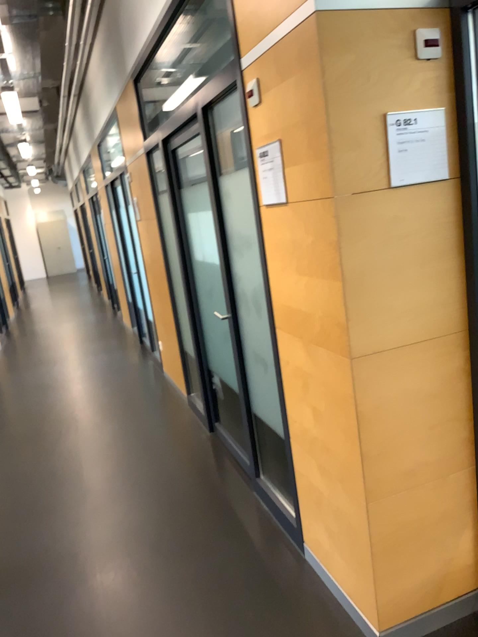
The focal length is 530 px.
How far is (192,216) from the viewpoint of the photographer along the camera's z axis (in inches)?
134

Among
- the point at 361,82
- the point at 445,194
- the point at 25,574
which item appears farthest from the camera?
the point at 25,574

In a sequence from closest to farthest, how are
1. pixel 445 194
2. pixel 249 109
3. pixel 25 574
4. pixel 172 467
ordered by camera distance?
pixel 445 194
pixel 249 109
pixel 25 574
pixel 172 467

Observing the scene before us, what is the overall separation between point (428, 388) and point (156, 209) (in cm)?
285

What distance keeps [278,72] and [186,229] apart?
6.16 feet

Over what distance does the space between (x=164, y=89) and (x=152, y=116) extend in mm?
257

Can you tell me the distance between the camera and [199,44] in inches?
178

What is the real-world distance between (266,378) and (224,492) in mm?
921

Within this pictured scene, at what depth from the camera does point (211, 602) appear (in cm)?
219

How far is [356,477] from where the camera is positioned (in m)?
1.75

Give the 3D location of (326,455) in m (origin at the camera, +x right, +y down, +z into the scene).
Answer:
(0.33, 0.53, 1.97)

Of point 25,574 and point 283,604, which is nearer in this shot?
point 283,604

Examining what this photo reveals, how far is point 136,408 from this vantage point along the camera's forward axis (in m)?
4.55

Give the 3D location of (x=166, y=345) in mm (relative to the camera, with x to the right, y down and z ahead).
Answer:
(-615, 298, 4625)

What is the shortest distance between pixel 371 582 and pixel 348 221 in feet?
3.98

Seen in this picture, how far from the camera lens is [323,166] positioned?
61.6 inches

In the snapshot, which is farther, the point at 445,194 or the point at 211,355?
the point at 211,355

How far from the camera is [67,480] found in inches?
135

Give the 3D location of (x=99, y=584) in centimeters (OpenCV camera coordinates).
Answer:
(-62, 123, 240)

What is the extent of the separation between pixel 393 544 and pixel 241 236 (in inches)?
55.4

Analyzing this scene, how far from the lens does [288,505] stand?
258 cm

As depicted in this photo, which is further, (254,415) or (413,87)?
(254,415)

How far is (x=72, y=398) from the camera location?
197 inches
